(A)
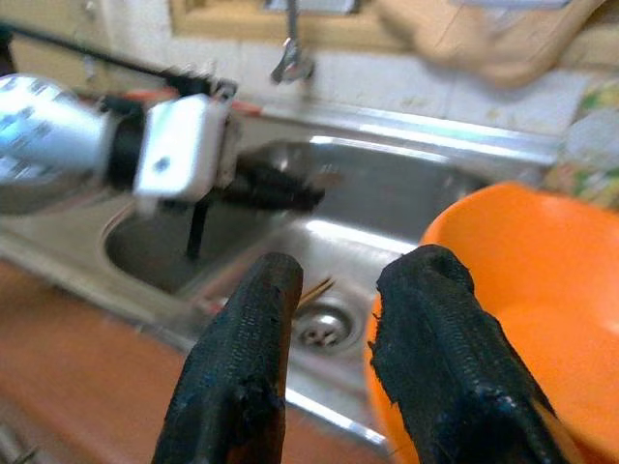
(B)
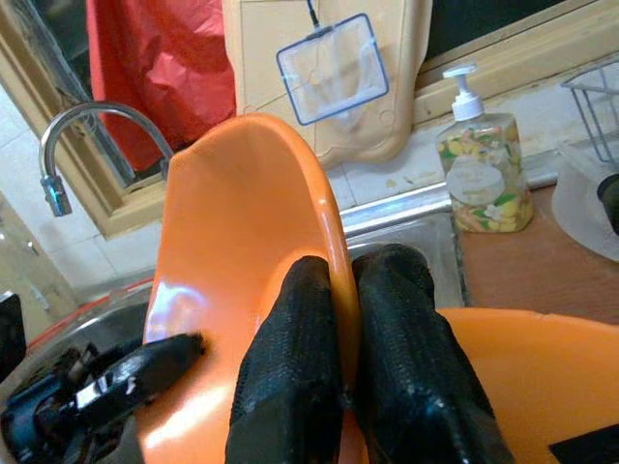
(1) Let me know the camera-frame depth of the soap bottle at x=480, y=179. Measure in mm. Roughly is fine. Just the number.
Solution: 412
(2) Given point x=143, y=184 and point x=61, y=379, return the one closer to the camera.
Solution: point x=61, y=379
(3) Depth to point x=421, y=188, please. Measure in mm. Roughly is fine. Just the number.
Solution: 571
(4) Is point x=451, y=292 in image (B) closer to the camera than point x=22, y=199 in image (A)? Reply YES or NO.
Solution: NO
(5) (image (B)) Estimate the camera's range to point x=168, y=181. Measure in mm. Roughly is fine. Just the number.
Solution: 209
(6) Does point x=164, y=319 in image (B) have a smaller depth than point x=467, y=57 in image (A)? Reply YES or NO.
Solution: YES
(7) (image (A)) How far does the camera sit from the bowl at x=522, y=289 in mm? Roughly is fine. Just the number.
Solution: 249
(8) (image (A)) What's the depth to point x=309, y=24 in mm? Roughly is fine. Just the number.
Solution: 632
